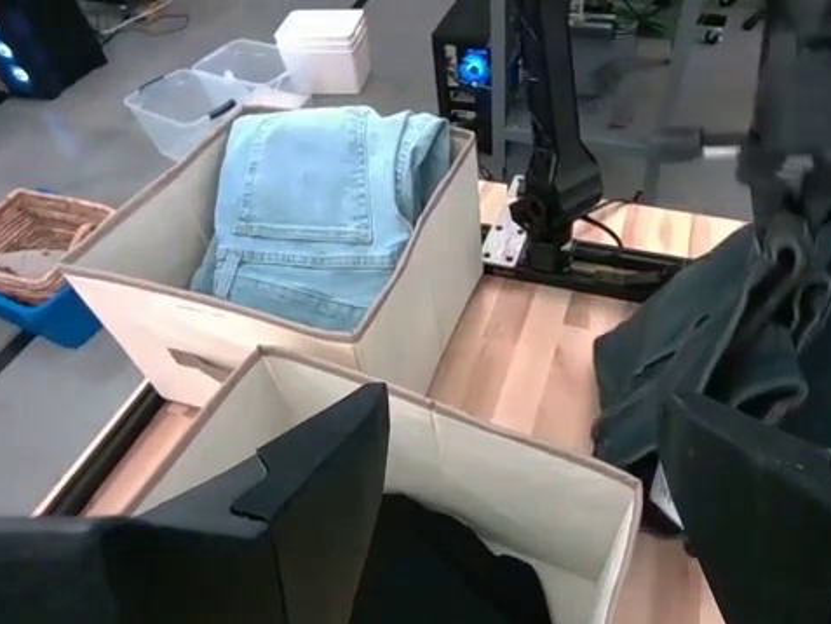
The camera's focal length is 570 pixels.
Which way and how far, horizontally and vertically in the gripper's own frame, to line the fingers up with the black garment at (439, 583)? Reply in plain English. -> The sideways and vertical offset from the gripper's axis to the black garment at (439, 583) is 0.036 meters left and 0.306 meters down.
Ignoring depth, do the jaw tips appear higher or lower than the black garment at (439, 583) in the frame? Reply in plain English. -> In the frame, the jaw tips appear higher than the black garment at (439, 583).
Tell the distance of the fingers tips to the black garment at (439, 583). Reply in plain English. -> The gap between the jaw tips and the black garment at (439, 583) is about 0.406 meters.
